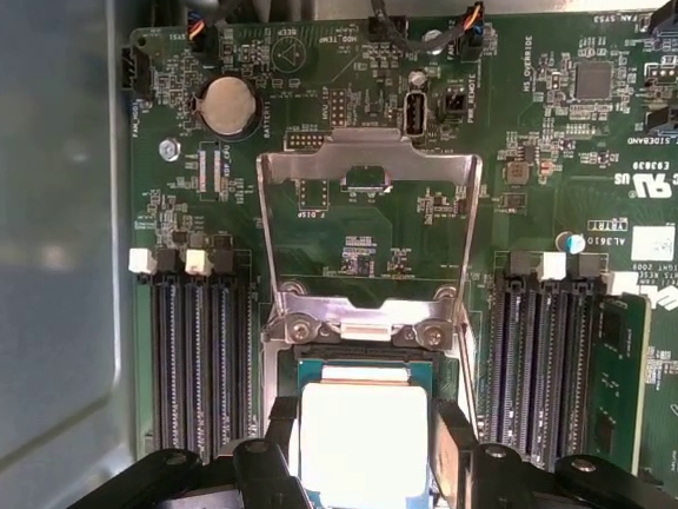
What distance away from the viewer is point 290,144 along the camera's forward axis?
0.167 m

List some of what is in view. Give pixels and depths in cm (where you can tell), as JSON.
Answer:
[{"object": "cpu", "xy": [365, 448], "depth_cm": 15.1}, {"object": "board", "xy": [538, 171], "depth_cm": 15.8}, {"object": "cover", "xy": [303, 159]}]

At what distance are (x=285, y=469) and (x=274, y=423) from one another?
0.034 meters

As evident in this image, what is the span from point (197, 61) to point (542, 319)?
0.151 meters

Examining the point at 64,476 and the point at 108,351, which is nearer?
the point at 64,476

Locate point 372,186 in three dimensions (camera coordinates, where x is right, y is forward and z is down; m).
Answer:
(0.012, 0.165, -0.024)

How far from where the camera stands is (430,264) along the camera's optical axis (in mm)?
164

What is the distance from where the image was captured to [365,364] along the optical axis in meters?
0.158

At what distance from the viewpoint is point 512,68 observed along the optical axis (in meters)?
0.158

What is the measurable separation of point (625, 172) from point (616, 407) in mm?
76

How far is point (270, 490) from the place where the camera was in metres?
0.088

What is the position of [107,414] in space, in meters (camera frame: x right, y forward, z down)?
(-0.084, 0.164, 0.058)

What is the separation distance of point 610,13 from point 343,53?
0.088 m

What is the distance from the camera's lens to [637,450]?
0.129 meters

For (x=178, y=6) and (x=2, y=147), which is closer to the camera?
(x=2, y=147)

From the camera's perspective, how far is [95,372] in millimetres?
157

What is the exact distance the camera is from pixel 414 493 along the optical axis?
153mm

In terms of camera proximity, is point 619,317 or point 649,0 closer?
point 619,317
